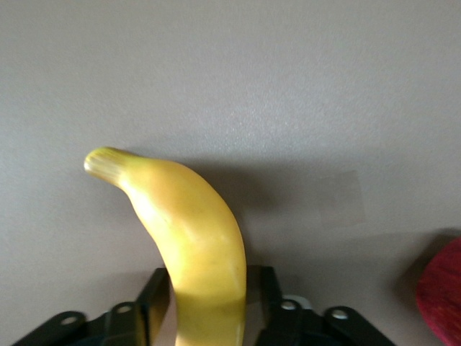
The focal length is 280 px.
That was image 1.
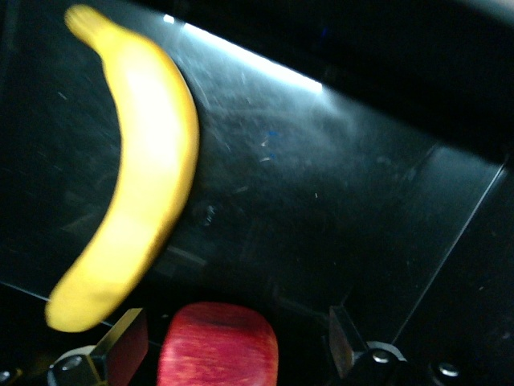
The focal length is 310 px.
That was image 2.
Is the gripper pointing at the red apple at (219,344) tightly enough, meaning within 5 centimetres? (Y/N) Y.
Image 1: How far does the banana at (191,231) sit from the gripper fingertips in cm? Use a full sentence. Measured at the fingertips, my distance to the banana at (191,231) is 5.4 centimetres.
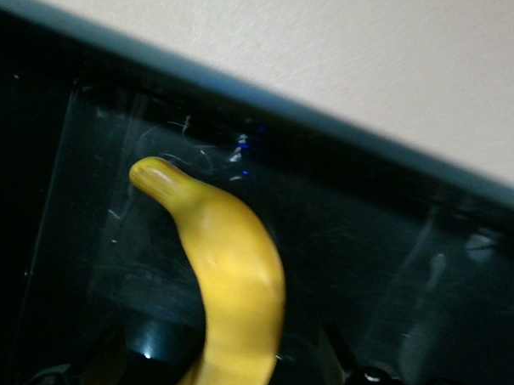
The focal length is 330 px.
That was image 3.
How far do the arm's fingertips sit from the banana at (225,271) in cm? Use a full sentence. The separation between the fingertips and the banana at (225,271) measures 4.7 centimetres.
